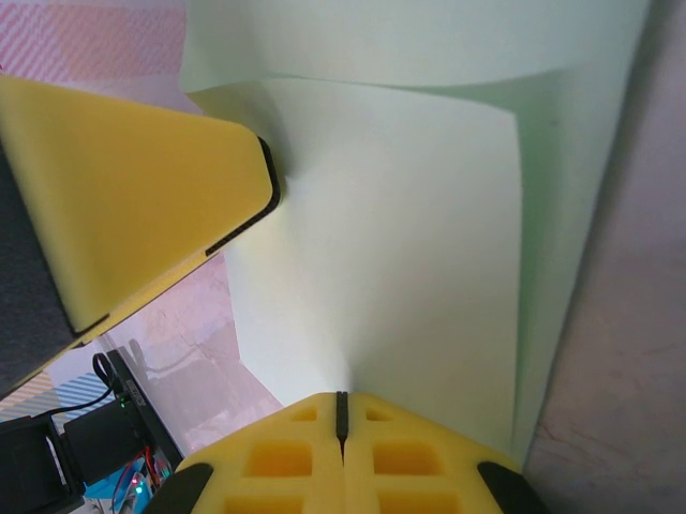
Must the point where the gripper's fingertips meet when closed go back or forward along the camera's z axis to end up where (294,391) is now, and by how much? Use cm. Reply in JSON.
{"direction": "forward", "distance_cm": 2.6}

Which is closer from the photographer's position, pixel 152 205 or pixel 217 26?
pixel 152 205

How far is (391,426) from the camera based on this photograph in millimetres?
74

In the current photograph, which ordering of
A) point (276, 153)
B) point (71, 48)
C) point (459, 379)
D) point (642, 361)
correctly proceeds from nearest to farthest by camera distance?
point (642, 361) < point (459, 379) < point (276, 153) < point (71, 48)

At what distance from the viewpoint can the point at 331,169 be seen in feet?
0.245

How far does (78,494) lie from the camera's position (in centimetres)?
35.7

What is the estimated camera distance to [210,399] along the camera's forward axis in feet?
0.654

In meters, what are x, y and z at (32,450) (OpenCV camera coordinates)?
(-0.254, 0.160, 0.347)

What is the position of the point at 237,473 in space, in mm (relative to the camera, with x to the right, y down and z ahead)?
(-15, 31, 61)

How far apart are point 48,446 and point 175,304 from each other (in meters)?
0.277

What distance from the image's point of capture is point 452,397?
0.069 m

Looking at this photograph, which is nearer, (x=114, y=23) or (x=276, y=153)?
(x=276, y=153)

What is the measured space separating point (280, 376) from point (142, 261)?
0.071m

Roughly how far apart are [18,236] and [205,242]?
0.025 m

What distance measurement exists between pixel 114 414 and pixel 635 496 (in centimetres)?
43.6

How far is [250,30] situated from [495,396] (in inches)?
3.06

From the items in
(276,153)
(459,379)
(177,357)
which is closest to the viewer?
(459,379)

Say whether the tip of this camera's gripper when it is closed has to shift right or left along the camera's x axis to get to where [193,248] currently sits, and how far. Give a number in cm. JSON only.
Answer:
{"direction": "left", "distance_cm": 2.5}

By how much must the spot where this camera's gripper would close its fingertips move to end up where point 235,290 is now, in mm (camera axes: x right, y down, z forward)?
(-33, -25, 36)

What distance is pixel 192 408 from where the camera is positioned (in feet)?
0.789

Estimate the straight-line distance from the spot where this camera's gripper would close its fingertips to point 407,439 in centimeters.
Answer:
2.6

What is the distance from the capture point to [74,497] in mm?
351

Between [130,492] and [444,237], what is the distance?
47.1cm

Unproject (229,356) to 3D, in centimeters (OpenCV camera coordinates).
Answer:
(-4.0, 3.6, 15.5)

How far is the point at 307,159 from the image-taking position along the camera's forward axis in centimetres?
7.9

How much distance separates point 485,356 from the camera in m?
0.061
